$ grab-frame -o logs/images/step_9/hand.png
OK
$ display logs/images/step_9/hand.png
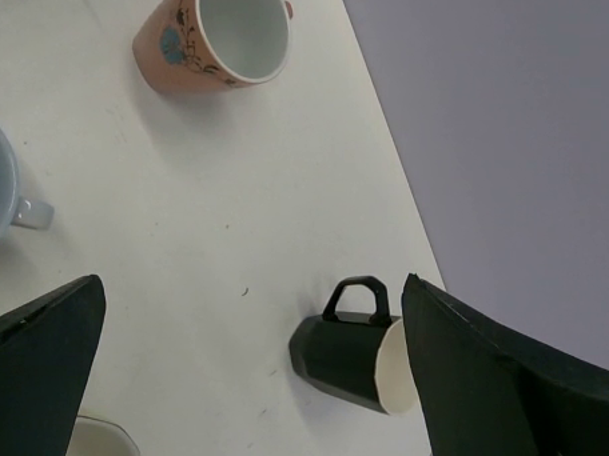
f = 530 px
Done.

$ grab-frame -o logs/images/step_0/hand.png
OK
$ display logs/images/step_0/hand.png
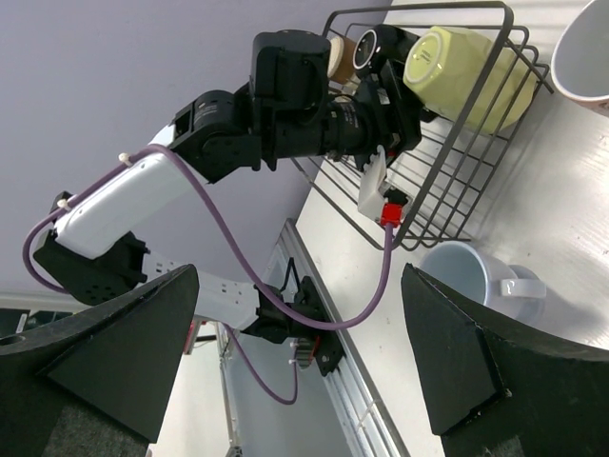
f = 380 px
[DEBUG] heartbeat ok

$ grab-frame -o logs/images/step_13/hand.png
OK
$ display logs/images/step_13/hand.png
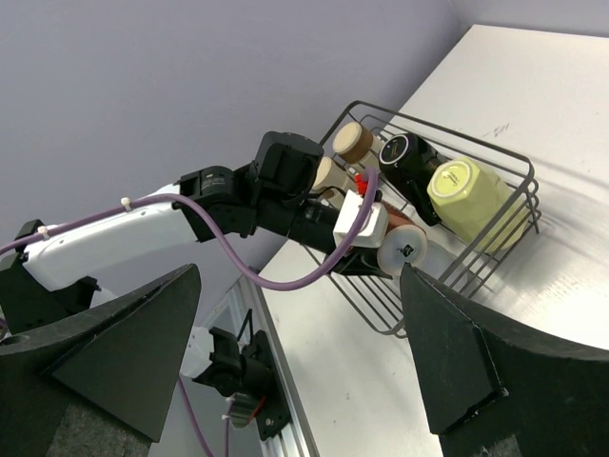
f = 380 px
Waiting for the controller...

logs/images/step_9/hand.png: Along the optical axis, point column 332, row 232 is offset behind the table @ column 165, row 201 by 0.14 m.
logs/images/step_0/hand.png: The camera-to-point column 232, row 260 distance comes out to 0.93 m.
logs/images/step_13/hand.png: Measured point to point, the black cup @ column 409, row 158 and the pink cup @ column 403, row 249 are 0.13 m apart.
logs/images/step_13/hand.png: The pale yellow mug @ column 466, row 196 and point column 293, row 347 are 0.43 m apart.
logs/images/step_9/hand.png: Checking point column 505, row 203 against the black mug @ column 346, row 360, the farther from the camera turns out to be point column 505, row 203.
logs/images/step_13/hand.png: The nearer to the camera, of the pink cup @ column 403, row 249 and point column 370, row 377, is the pink cup @ column 403, row 249.
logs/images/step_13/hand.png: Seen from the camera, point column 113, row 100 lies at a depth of 0.64 m.
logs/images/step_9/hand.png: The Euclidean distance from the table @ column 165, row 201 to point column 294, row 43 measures 0.22 m.
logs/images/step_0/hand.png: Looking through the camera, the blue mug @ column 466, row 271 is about 0.36 m away.
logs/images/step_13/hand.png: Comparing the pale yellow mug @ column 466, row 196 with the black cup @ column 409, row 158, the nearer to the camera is the pale yellow mug.
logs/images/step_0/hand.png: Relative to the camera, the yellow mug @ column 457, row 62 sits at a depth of 0.33 m.
